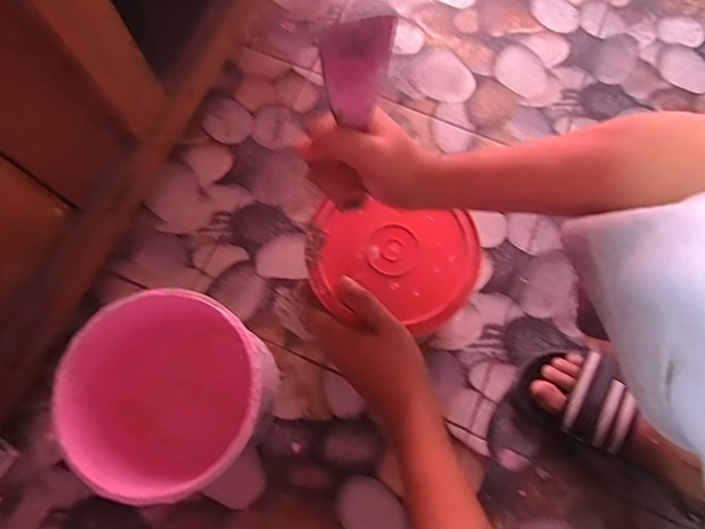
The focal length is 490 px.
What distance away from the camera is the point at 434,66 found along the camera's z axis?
0.754m

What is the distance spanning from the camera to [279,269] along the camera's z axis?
663 mm

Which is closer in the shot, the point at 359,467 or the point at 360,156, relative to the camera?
the point at 360,156

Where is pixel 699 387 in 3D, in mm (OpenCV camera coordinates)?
(190, 66, 270)

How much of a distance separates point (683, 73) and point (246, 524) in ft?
2.975

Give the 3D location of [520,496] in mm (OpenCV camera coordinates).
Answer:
(202, 276, 601)

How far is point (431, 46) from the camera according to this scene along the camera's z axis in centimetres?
76.1

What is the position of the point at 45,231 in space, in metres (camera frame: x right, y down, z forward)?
(-0.301, -0.034, 0.481)

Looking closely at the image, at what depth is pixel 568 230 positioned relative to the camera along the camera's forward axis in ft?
1.129

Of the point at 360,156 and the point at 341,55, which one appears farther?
the point at 360,156

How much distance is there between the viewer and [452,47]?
2.503 feet

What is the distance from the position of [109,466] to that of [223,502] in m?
0.175

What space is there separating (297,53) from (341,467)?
601 millimetres

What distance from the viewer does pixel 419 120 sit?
725 mm

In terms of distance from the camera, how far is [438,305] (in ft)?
1.513

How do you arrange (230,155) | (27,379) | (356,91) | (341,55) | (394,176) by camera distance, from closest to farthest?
(341,55), (356,91), (394,176), (27,379), (230,155)

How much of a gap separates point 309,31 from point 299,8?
0.053 meters

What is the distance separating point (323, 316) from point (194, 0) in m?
0.453

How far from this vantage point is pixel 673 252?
10.77 inches

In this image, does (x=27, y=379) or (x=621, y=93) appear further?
(x=621, y=93)

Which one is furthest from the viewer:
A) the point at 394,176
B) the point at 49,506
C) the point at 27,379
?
the point at 49,506

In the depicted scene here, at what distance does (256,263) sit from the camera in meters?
0.665
